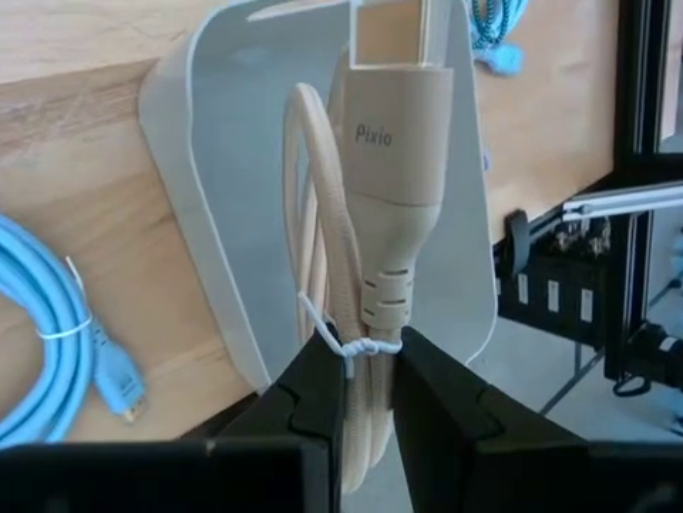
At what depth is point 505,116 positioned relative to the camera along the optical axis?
15.05 inches

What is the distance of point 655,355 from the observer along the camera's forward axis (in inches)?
23.23

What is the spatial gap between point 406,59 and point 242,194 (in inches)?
7.00

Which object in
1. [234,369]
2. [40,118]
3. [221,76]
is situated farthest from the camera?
[234,369]

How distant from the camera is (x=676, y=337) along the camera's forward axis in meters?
0.601

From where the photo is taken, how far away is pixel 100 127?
0.194 metres

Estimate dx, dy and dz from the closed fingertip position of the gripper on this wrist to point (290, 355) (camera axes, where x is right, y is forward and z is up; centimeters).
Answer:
(-3.6, 16.3, -3.9)

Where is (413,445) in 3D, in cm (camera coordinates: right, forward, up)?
(1.3, 8.5, -3.5)

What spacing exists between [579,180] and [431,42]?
473mm

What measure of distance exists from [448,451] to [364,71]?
0.061 meters

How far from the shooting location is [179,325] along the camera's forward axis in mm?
234

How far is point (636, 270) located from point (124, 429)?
0.596 m

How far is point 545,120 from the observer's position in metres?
0.422

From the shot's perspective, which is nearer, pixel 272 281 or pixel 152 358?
pixel 152 358

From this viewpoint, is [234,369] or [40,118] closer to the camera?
[40,118]

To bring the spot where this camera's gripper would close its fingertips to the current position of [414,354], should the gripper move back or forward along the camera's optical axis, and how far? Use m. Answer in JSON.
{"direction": "back", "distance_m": 0.021}

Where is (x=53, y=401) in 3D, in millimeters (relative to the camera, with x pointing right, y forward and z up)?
(-121, 185, -60)

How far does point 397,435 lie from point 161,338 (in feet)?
0.554

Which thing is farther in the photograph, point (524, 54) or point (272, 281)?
point (524, 54)

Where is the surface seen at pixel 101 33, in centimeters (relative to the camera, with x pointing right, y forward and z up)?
(-10.0, 18.8, 9.3)

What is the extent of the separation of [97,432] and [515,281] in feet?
1.929

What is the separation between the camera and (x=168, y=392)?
23.6 centimetres

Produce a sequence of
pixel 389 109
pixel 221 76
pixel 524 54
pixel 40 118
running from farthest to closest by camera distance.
1. pixel 524 54
2. pixel 221 76
3. pixel 40 118
4. pixel 389 109

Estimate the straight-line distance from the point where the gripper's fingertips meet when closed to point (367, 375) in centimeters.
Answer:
1.7

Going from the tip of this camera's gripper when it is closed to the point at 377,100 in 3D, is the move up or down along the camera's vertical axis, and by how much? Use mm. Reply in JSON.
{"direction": "up", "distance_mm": 46}

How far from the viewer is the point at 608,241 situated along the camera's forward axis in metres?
0.569

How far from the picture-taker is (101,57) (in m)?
0.190
